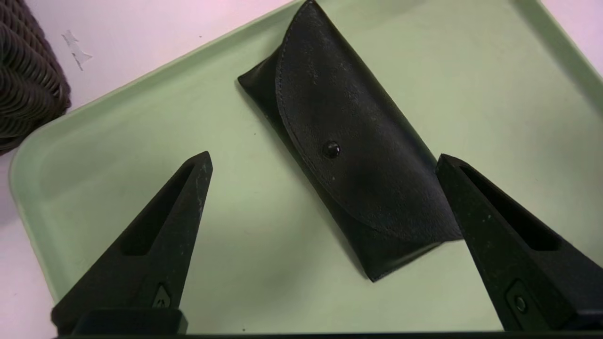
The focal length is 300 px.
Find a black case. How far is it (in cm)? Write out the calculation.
Position in the image: (363, 156)
Edges: (283, 39), (424, 252)
Apparent span = √((424 − 283)² + (252 − 39)²) = 255 px
Physical span ≈ 15.1 cm
Distance from the camera = focal length × physical span / apparent span = 300 × 15.1 / 255 = 17.8 cm
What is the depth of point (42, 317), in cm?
19.2
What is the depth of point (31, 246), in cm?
20.1
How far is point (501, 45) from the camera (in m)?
0.224
